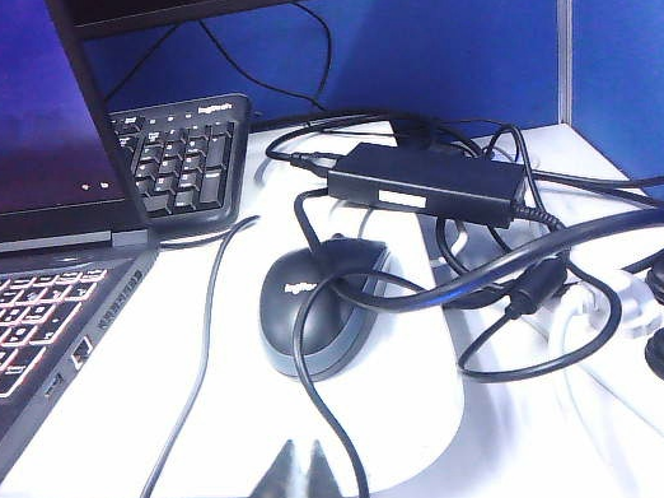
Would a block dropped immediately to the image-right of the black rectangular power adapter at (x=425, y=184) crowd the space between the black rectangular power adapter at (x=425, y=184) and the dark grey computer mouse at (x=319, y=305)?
no
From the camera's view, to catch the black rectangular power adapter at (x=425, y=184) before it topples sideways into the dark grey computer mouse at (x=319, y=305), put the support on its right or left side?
left
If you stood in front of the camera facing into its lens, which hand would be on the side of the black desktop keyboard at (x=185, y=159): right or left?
right
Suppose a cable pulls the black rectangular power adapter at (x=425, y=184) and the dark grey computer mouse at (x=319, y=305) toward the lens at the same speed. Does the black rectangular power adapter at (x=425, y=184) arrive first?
no
